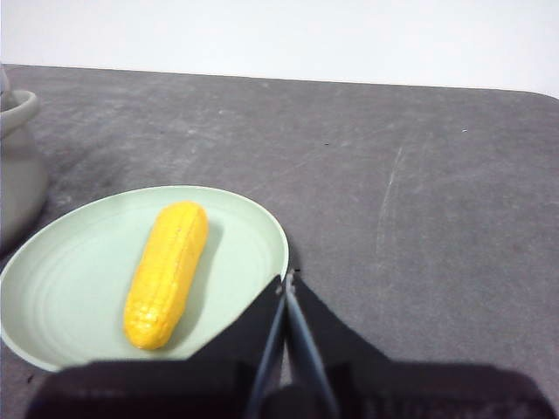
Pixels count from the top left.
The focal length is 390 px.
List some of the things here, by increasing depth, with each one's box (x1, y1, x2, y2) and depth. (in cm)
yellow corn cob: [124, 202, 208, 349], 24.5 cm
light green plate: [0, 186, 288, 371], 28.6 cm
gray pot: [0, 91, 48, 253], 31.5 cm

